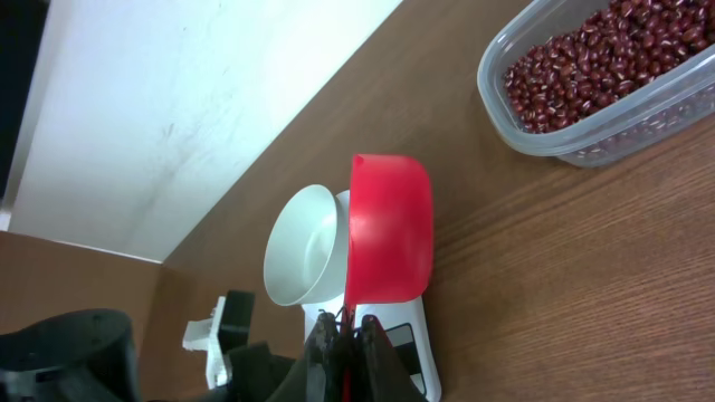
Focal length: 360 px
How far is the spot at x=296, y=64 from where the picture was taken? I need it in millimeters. 614 millimetres
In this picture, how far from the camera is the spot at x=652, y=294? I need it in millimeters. 205 millimetres
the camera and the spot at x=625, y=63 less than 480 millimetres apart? yes
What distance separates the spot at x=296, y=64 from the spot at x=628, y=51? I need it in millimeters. 499 millimetres
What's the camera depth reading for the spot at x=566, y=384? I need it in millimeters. 221 millimetres
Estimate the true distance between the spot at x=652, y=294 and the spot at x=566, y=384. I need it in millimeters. 74 millimetres
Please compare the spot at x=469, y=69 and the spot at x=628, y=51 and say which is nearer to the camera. the spot at x=628, y=51
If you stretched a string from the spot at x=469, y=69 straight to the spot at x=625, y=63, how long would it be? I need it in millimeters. 185 millimetres
